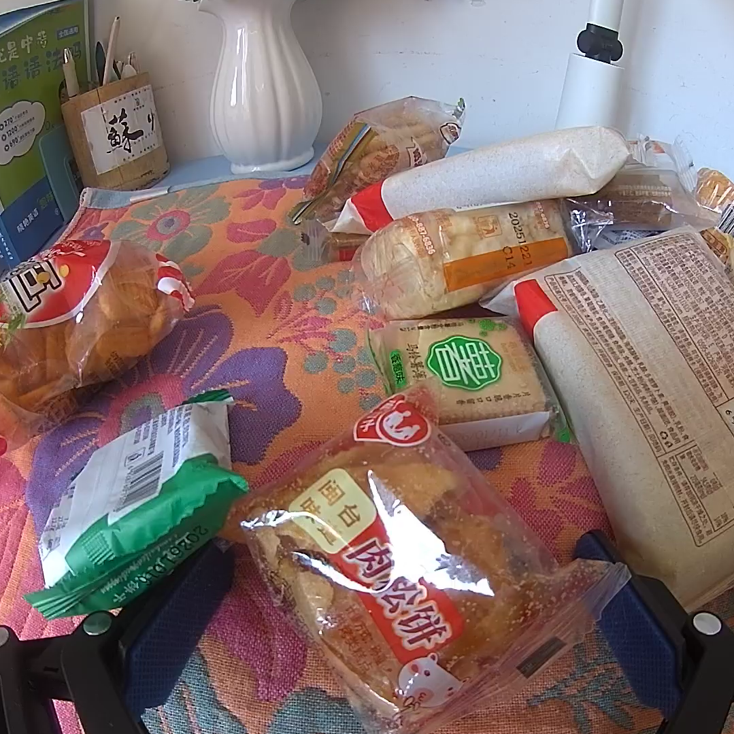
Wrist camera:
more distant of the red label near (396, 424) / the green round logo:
The green round logo
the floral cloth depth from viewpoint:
0.08 metres
